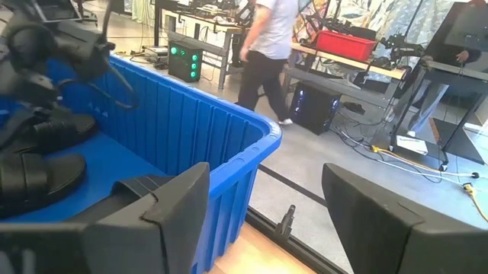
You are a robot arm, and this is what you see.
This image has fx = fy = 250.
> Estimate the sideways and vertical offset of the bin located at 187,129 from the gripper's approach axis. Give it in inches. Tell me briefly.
Shift 4.4 inches left and 3.6 inches down.
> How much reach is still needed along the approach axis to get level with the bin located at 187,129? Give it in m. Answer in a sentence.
The fingertips would come level with the bin located at 187,129 after a forward move of 0.331 metres.
